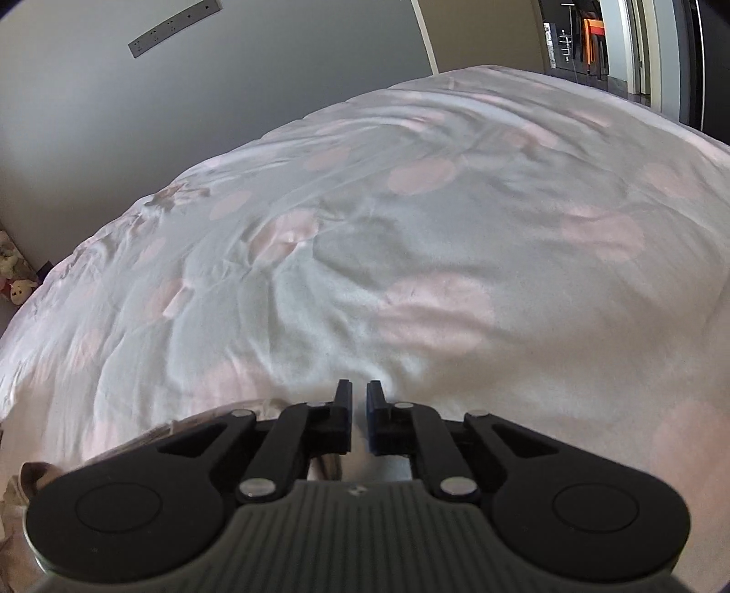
Q1. The point at 586,256 to the point at 304,272, how far (m)? Tell me briefly.
A1. That's roughly 0.22 m.

Q2. Which of these is closer to the viewer: the point at 338,118 or the point at 586,256? Tell me briefly.
A2. Pretty sure it's the point at 586,256.

Q3. Which has the larger depth value, the point at 304,272 or the point at 224,387? Tell me briefly.
A3. The point at 304,272.

Q4. Between the point at 460,101 and the point at 529,415, which is nearer the lens? Tell me briefly.
A4. the point at 529,415

Q5. Depth estimate for the point at 181,60, please. Use m. Tell me briefly.
A5. 1.01 m or so.

